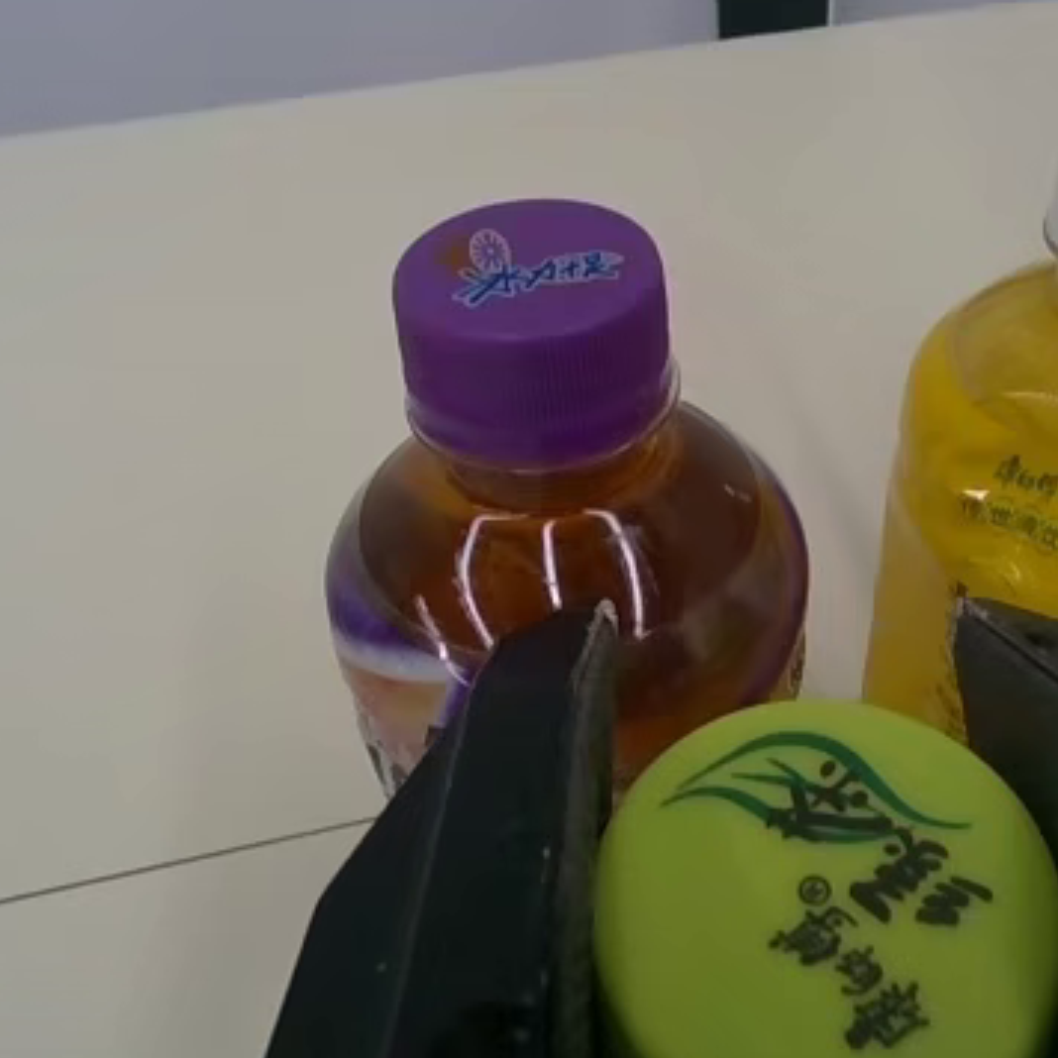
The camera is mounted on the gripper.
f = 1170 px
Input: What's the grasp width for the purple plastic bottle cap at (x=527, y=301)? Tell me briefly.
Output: Approximately 2.8 centimeters.
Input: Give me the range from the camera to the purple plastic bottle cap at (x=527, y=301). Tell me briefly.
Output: 11.8 centimeters or so.
